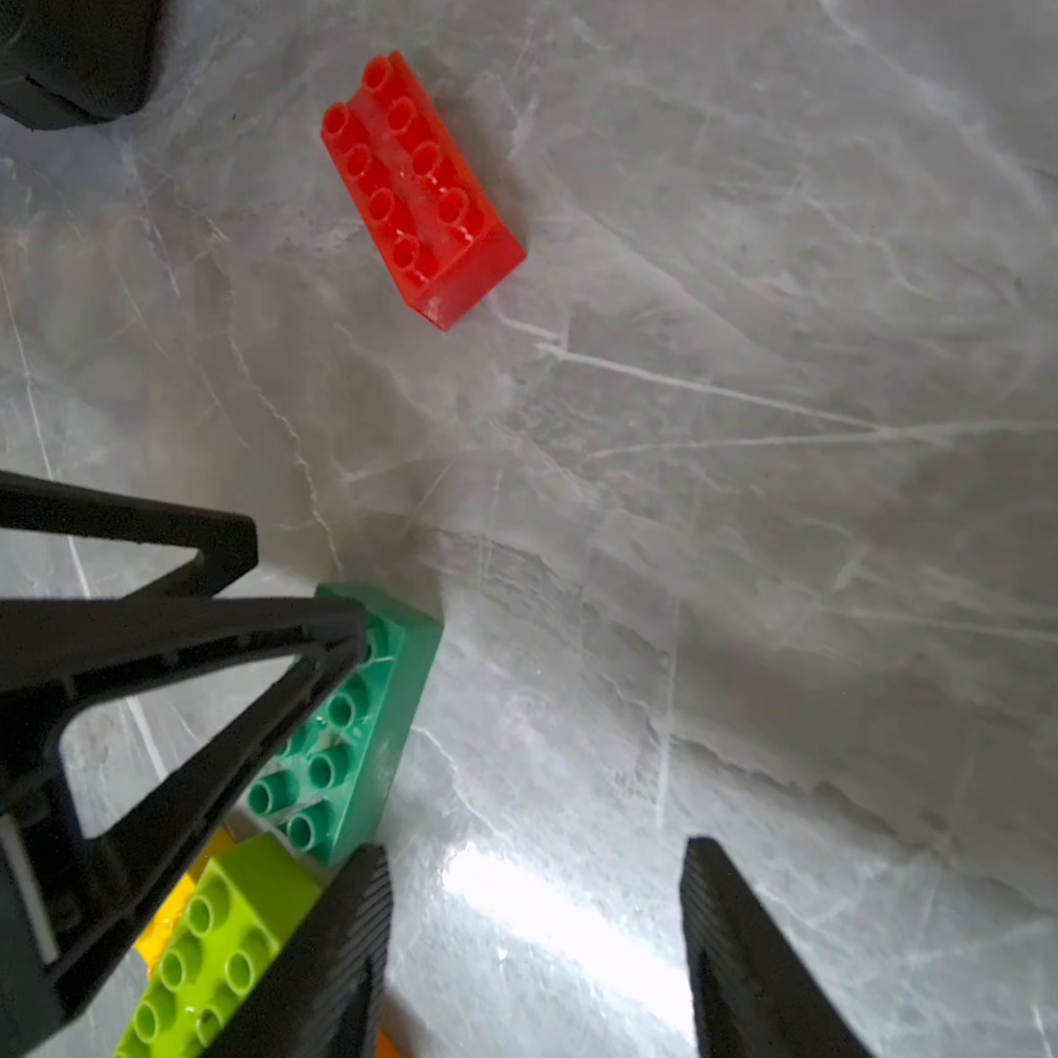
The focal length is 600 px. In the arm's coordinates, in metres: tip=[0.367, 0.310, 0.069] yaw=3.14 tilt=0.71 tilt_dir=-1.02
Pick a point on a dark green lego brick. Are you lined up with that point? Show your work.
Dark green lego brick: pixel (319, 793)
Where the gripper would land if lowered vertically: (621, 786)
Error right in the image ≈ -0.076 m
Error up in the image ≈ -0.005 m
Image right, in the arm's axes = (cos(yaw), sin(yaw)) = (cos(3.14), sin(3.14)) = (-1.000, 0.002)
Image up, in the arm's axes = (-sin(yaw), cos(yaw)) = (-0.002, -1.000)
Move = error right · image right + error up · image up = -0.076 · (-1.000, 0.002) + (-0.005) · (-0.002, -1.000) = (0.076, 0.005) m
Target = tip + move = (0.367, 0.310) + (0.076, 0.005) = (0.443, 0.315) m
Distance to move = √(0.076² + 0.005²) = 0.076 m
Lined up (within 0.02 m)? 0.076 ≥ 0.02, so no
